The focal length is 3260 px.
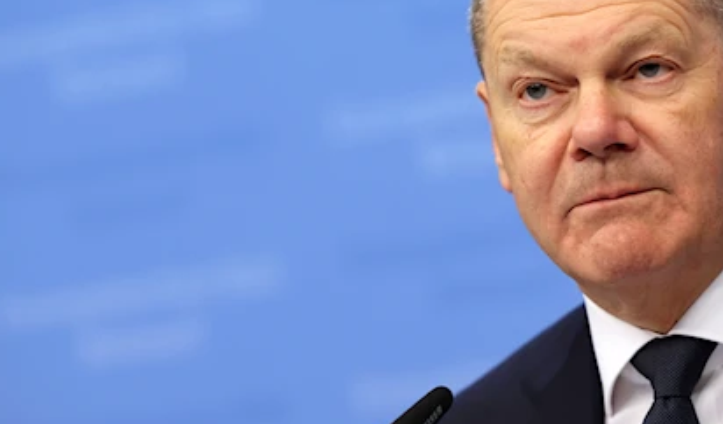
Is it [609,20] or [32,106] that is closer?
[609,20]

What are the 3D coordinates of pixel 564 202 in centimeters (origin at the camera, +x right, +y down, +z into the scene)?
(31, -1, 501)

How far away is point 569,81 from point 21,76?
3.06 meters

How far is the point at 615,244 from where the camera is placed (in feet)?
16.2

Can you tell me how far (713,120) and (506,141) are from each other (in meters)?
0.40

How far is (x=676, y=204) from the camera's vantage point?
495cm

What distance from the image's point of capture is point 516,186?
5.22m

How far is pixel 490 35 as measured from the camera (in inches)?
210

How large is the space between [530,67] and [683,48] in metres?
0.24

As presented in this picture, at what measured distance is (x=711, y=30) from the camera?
5065 mm

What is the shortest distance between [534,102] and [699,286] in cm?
40

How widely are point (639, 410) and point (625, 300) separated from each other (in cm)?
22

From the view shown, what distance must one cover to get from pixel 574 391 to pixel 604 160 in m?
0.73

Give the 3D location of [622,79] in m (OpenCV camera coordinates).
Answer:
(0.40, -0.20, 4.97)

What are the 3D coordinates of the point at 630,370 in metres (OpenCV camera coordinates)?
(0.44, 0.26, 5.36)

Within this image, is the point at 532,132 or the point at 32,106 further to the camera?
the point at 32,106

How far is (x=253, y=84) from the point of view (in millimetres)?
7580

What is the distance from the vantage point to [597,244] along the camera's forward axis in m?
4.96

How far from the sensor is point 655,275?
5030mm

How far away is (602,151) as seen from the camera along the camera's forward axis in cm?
489
